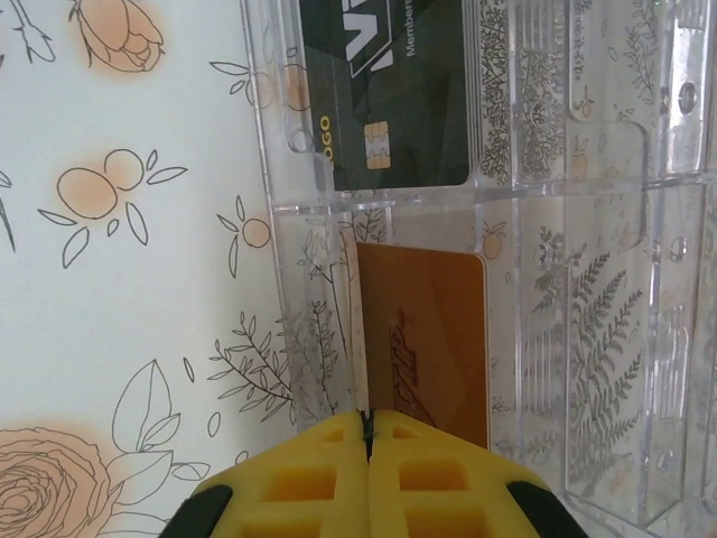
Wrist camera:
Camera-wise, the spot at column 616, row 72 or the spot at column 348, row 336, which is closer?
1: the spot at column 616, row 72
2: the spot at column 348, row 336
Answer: 2: the spot at column 348, row 336
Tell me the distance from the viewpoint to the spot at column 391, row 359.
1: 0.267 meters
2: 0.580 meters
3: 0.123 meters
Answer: 3: 0.123 meters
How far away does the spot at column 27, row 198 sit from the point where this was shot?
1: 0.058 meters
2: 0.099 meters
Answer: 2: 0.099 meters
